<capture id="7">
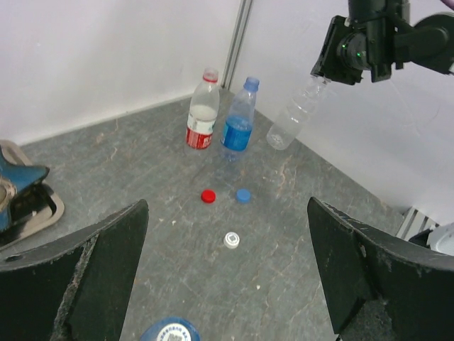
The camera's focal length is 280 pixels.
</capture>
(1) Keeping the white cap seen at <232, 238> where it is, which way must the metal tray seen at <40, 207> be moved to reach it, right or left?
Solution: Right.
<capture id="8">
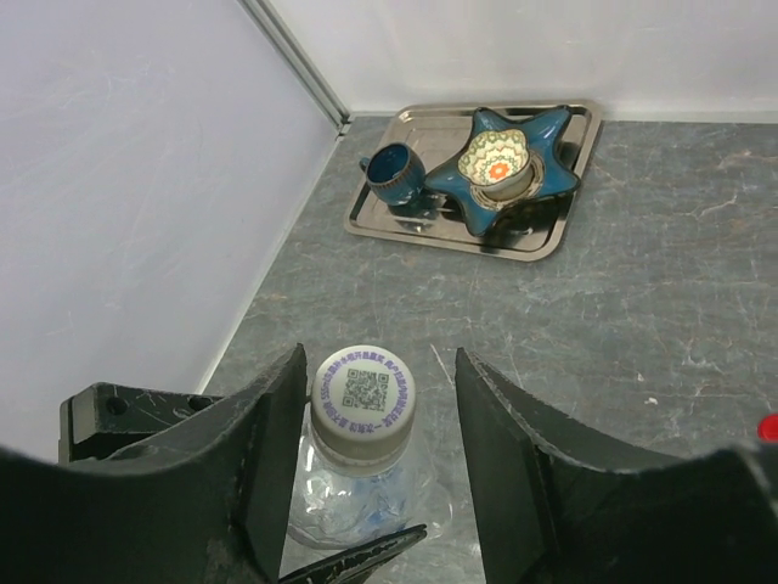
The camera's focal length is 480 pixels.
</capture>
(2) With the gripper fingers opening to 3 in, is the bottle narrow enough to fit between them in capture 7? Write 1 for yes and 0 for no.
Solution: 1
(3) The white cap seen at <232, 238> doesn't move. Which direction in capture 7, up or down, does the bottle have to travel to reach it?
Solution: Down.
